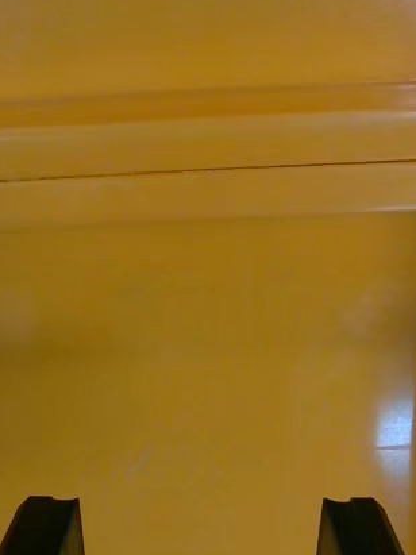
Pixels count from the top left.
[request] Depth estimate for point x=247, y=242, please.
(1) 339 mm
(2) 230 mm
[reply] (2) 230 mm
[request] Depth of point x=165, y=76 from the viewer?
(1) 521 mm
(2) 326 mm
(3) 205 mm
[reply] (3) 205 mm
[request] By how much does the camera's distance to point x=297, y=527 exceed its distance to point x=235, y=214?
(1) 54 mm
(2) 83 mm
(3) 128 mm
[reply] (3) 128 mm
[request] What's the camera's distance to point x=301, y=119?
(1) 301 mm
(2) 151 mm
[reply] (2) 151 mm
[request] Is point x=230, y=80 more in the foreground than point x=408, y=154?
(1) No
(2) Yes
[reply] (1) No
